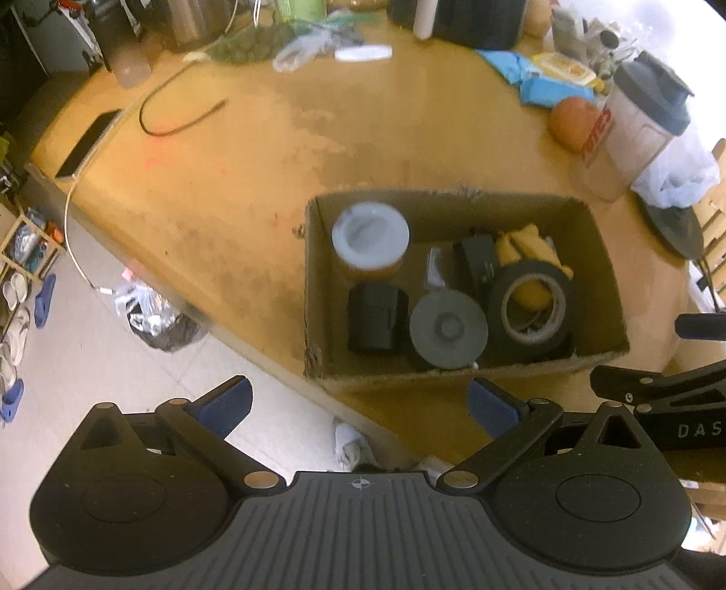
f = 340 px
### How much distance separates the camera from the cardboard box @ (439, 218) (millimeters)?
260 mm

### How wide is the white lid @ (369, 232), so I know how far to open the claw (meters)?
0.05 m

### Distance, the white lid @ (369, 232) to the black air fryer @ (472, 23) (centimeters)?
49 cm

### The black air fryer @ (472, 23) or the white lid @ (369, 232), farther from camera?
the black air fryer

